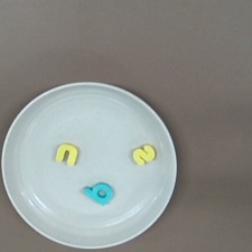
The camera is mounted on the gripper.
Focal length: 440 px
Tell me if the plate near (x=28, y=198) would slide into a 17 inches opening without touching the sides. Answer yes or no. Yes.
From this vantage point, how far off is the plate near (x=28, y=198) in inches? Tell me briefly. 20.6 inches.
